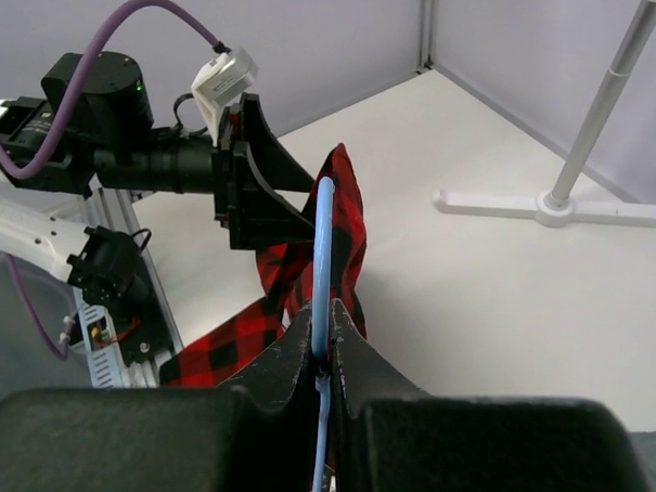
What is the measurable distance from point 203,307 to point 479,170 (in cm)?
52.4

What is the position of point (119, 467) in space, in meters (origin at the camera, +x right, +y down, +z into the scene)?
(-0.015, 0.016, 0.030)

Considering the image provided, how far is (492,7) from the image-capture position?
77.2 centimetres

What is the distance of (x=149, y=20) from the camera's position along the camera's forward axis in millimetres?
680

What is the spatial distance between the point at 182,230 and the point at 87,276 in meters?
0.232

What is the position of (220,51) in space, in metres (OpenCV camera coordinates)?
(-0.086, -0.156, 0.340)

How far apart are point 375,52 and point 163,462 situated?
1012mm

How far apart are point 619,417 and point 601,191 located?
1.233ft

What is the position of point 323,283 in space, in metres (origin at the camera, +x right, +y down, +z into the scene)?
(-0.001, 0.010, 0.116)

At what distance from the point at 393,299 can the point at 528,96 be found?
1.614ft

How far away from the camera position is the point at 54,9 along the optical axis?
0.614m

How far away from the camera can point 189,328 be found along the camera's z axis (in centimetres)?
62.9

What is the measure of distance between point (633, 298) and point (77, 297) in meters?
0.833

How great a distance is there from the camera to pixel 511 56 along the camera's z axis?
788mm

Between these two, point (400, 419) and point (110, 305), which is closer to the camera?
point (400, 419)

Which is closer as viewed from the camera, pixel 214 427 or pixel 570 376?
pixel 214 427

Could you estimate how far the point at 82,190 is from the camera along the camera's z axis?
0.390 meters

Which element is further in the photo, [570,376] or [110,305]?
[110,305]

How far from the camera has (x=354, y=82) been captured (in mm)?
963

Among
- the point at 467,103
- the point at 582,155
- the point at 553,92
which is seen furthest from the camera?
the point at 467,103

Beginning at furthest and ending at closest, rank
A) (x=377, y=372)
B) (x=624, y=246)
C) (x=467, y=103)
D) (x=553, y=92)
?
(x=467, y=103)
(x=553, y=92)
(x=624, y=246)
(x=377, y=372)

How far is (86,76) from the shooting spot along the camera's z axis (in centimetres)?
30.6

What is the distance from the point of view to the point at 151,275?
2.269ft
